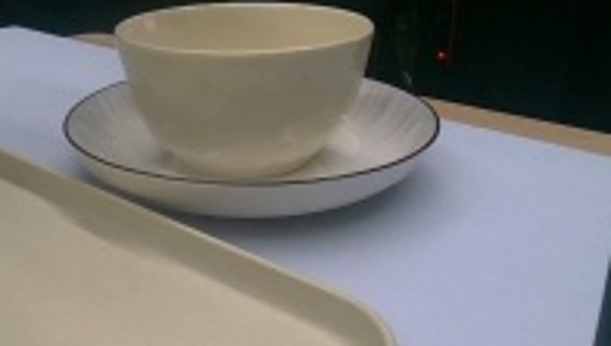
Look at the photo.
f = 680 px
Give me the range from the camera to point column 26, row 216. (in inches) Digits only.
11.1
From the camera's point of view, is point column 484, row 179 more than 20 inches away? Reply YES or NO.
NO
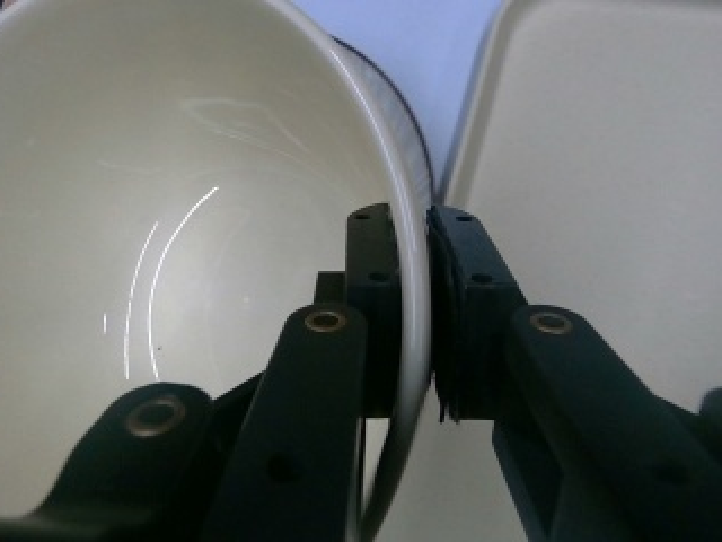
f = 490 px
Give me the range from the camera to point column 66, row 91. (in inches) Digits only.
5.0
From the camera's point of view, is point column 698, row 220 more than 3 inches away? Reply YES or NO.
YES
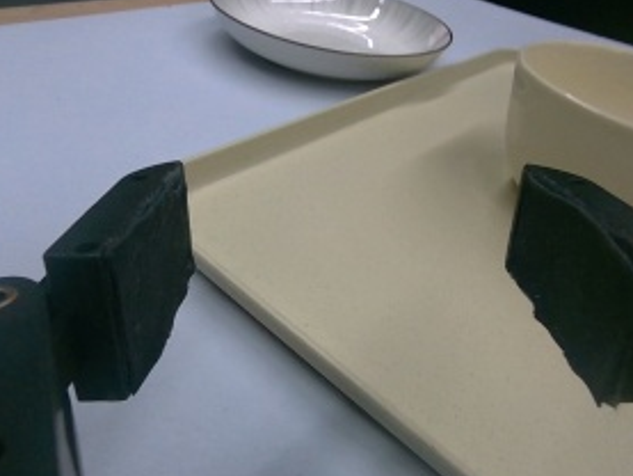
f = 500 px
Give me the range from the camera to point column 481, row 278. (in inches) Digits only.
7.7
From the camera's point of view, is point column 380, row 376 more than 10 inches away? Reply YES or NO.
NO
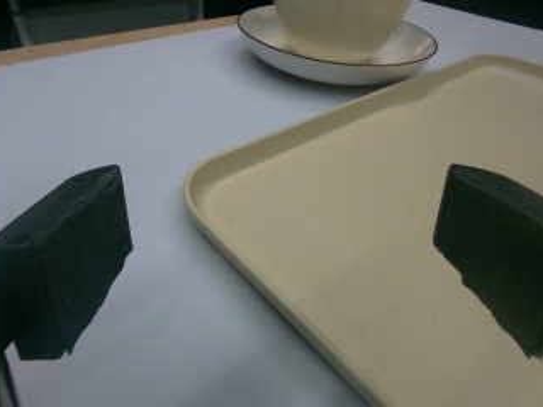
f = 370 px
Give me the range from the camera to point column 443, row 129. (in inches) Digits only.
10.6
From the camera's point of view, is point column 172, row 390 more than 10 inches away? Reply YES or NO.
NO
